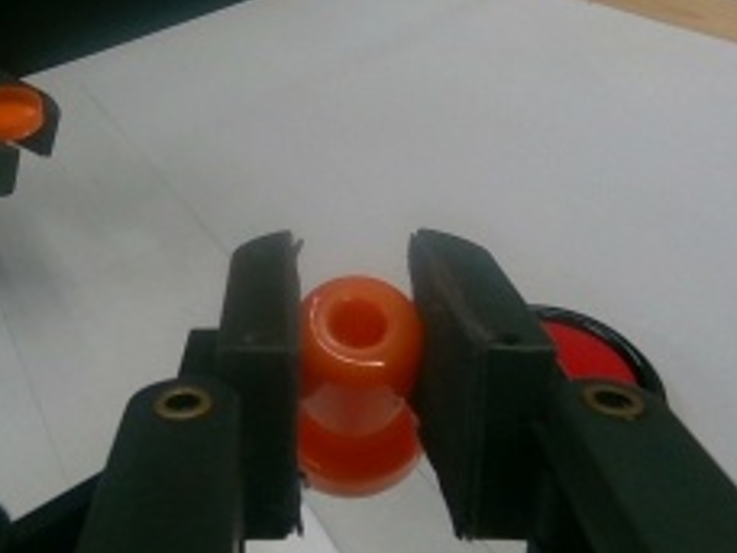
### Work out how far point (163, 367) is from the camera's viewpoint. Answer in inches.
9.8 inches

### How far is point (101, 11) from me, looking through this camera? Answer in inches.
22.2 inches

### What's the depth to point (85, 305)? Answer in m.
0.278 metres

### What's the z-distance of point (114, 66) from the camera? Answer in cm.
45.3 centimetres

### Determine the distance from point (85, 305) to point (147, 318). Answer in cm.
3.0 centimetres

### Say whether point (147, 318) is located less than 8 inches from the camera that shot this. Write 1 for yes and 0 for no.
0

